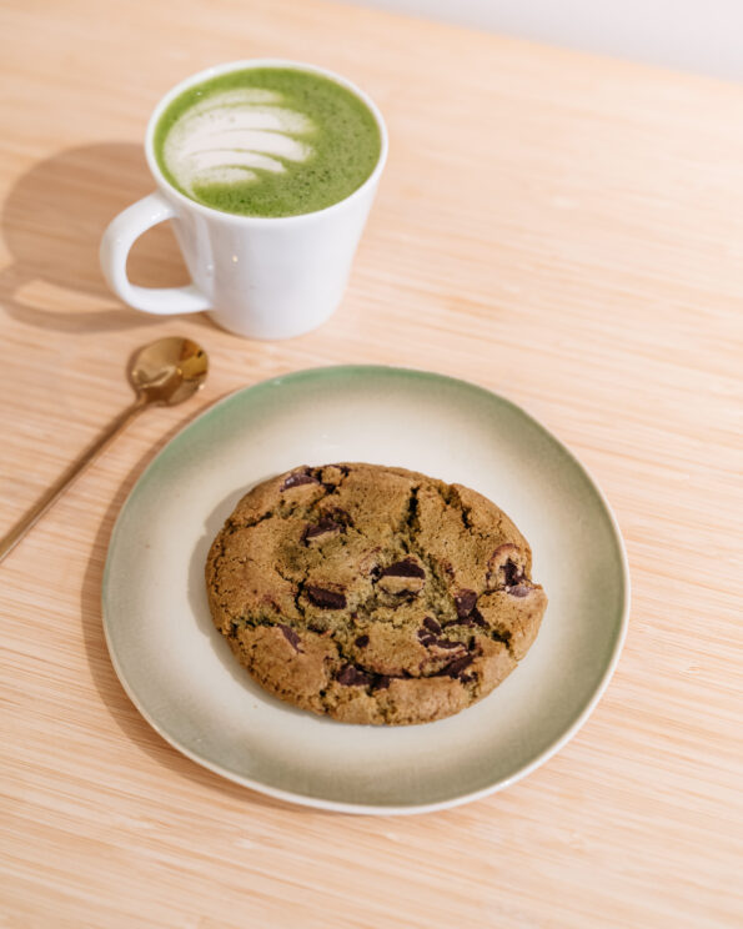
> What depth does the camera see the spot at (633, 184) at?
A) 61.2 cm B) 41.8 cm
A
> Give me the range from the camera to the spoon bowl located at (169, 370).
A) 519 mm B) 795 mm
A
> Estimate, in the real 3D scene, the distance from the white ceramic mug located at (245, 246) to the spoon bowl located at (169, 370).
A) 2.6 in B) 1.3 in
A
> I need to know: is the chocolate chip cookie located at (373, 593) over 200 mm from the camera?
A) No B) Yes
B
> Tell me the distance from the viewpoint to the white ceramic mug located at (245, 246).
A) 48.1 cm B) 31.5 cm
A
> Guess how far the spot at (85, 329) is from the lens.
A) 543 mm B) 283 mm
A
